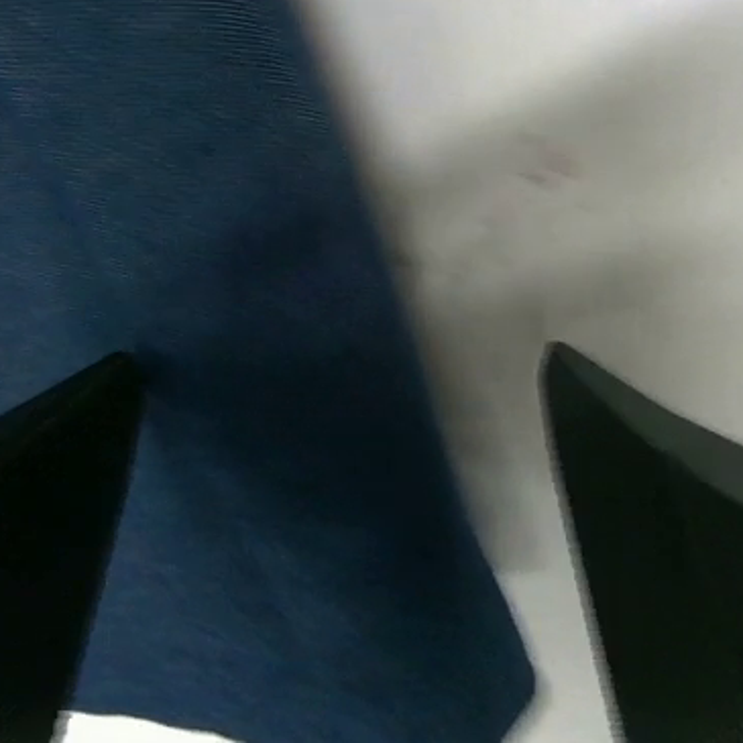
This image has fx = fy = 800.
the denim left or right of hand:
left
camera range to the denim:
5.7in
